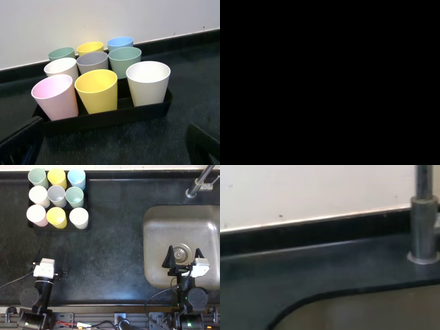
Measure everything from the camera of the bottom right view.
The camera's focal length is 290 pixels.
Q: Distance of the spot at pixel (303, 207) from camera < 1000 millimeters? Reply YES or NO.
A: YES
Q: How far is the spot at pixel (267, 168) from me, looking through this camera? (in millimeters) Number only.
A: 465
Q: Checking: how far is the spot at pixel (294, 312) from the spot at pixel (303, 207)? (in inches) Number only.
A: 7.7
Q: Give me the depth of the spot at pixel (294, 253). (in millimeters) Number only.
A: 495
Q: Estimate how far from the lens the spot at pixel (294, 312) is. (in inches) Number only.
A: 14.6
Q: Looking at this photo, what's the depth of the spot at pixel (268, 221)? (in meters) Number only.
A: 0.503
